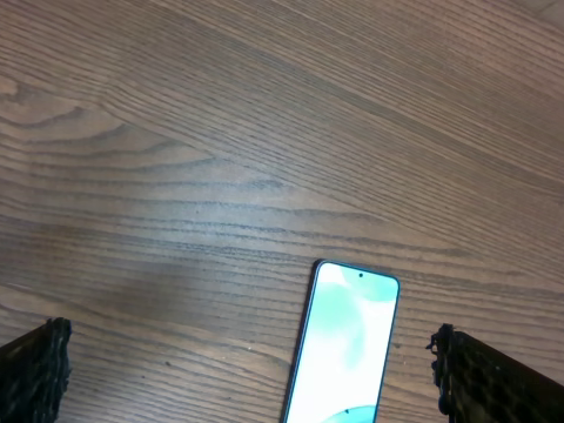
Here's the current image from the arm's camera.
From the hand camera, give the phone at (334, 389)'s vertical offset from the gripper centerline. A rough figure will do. A correction of 17 centimeters down.
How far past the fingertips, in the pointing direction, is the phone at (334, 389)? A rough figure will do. Around 13 centimeters to go.
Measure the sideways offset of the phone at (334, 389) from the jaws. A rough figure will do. It comes to 6 centimeters to the right.
